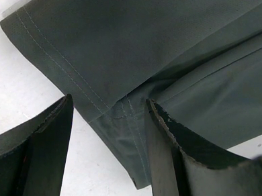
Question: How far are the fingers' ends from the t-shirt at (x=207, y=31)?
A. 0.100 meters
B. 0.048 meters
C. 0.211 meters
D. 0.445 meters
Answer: A

